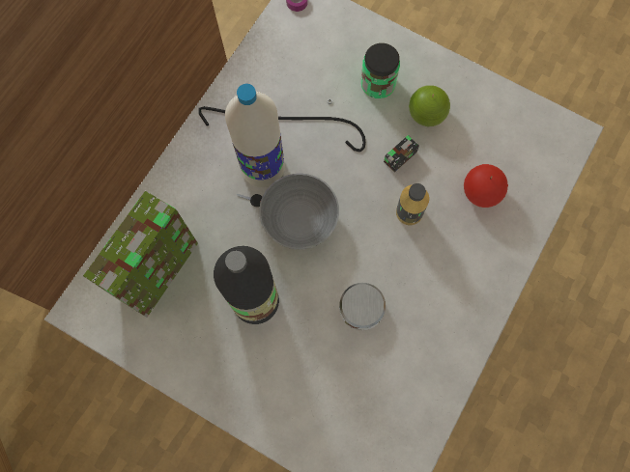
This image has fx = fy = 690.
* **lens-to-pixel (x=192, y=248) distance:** 132 centimetres
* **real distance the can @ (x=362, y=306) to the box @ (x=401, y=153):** 31 centimetres
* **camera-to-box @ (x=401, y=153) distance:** 134 centimetres
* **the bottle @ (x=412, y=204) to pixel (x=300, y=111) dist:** 33 centimetres
